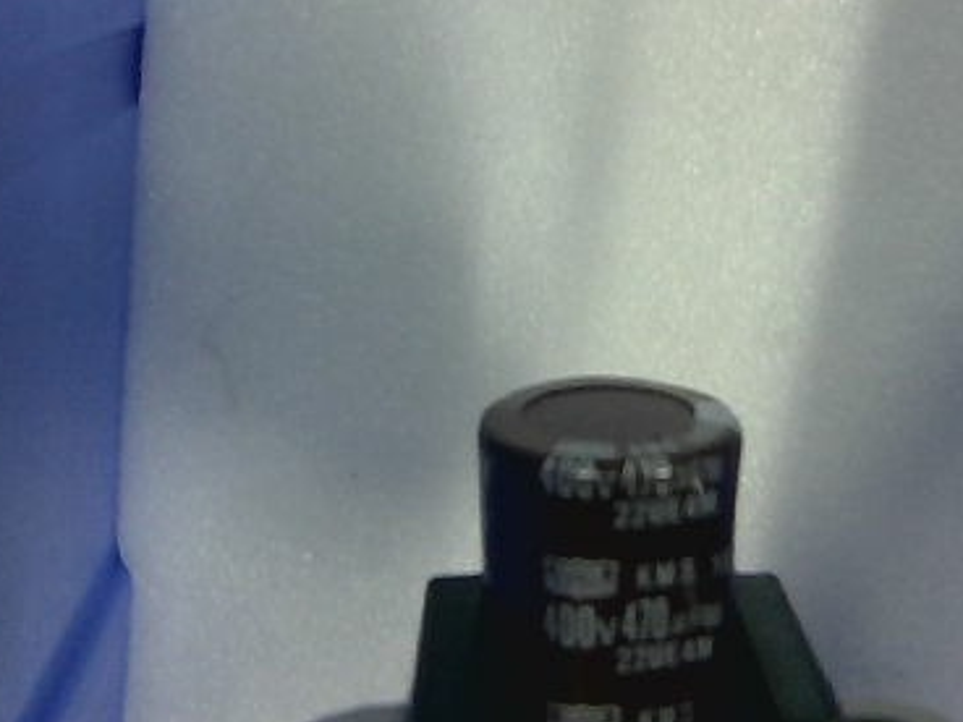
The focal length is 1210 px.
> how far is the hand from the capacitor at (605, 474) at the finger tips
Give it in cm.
4.0 cm
